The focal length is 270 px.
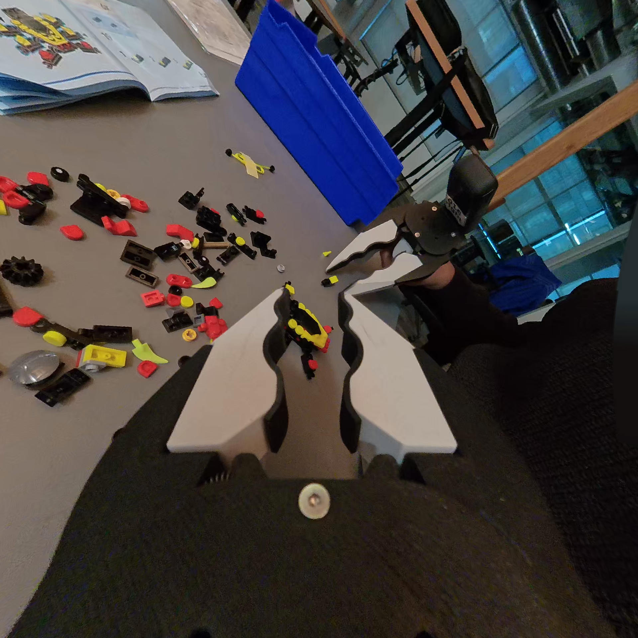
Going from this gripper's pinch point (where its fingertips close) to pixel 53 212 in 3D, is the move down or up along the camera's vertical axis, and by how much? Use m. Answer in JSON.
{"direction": "up", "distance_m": 0.045}

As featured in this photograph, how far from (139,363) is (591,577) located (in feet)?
0.870

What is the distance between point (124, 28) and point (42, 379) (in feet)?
1.144

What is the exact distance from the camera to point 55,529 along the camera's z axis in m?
0.101

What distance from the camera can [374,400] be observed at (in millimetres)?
75

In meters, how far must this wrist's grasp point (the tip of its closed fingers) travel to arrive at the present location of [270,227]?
0.174

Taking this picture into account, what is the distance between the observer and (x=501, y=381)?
264mm

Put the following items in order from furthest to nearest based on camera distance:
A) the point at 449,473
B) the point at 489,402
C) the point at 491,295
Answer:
1. the point at 491,295
2. the point at 489,402
3. the point at 449,473

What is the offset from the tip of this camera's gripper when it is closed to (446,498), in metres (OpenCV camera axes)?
(0.024, 0.049, -0.102)

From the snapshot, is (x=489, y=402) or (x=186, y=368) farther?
(x=489, y=402)

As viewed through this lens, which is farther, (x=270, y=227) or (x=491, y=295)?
(x=491, y=295)

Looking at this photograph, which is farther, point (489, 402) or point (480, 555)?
point (489, 402)

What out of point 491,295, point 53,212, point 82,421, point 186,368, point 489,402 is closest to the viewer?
point 186,368

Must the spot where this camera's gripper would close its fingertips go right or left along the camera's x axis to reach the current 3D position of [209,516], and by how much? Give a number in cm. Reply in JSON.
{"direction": "left", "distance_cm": 2.0}

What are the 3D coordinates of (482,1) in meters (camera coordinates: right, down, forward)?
(2.651, -5.148, 4.336)

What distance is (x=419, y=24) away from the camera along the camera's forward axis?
118.3 cm

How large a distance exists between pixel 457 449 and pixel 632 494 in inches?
6.99

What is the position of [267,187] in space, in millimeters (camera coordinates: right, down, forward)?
(-63, -160, 327)

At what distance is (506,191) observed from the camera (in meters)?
2.303

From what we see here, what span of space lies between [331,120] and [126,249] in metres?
0.345

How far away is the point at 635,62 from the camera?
2556 mm

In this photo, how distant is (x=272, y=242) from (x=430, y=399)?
0.248m

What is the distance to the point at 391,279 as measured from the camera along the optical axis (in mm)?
311

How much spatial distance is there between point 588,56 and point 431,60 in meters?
4.231

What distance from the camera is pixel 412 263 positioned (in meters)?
0.316

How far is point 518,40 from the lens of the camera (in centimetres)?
435.4

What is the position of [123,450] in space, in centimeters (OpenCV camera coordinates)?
(-4.5, 3.1, 6.2)
